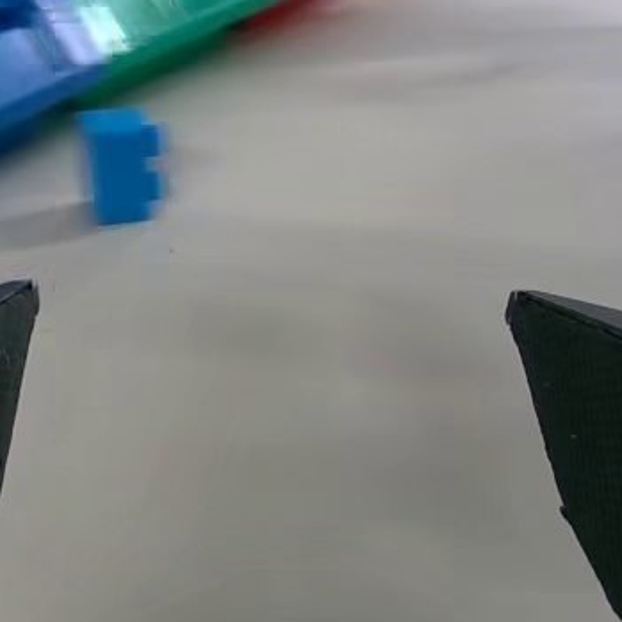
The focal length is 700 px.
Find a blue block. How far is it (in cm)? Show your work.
Pixel: (122, 163)
Edge pixels: (118, 108), (133, 221)
Apparent span = √((133 - 118)² + (221 - 108)²) = 114 px
True span ≈ 3.5 cm
Distance = focal length · true span / apparent span = 700 · 3.5 / 114 = 21.5 cm
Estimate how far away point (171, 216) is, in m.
0.223
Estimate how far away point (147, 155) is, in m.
0.212
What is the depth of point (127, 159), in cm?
20.9
